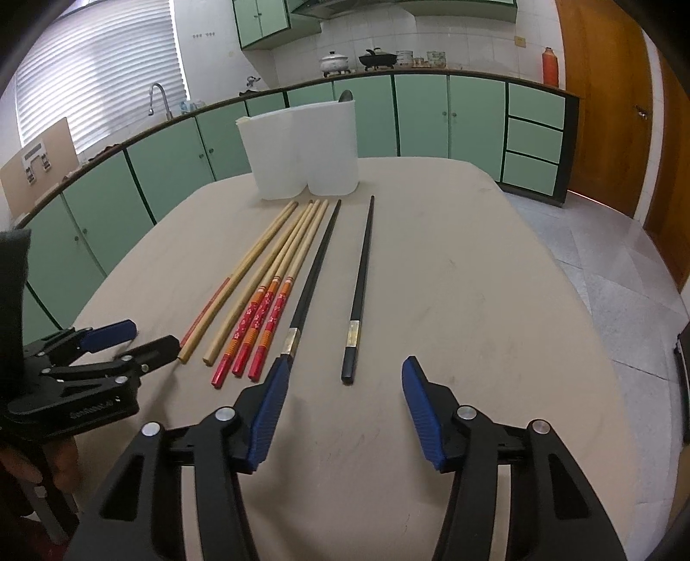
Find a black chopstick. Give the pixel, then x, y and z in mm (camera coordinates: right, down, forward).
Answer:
[360,288], at (11, -3, 189)

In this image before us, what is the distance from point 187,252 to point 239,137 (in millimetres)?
1723

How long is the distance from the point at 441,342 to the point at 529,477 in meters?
0.107

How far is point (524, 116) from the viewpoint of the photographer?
1.026 m

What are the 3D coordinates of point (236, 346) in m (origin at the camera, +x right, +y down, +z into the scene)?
(-0.073, 0.035, 0.165)

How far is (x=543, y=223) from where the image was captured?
1.136 m

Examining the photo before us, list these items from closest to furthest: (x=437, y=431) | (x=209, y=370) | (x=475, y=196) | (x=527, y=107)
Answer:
(x=437, y=431) → (x=209, y=370) → (x=475, y=196) → (x=527, y=107)

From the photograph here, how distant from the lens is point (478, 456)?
5.4 centimetres

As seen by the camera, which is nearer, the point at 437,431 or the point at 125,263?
the point at 437,431

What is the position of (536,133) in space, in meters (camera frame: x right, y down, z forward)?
(1.146, -0.955, 1.052)

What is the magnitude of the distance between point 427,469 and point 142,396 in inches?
7.52

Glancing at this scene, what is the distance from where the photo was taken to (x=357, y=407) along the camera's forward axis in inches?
5.05

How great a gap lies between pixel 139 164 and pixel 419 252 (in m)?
1.610

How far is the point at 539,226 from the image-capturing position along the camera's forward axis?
112.2cm

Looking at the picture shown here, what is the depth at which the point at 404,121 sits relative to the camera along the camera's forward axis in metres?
1.483

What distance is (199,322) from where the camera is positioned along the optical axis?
18.3cm

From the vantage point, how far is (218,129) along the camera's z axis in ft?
4.447

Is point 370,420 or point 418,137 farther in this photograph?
point 418,137
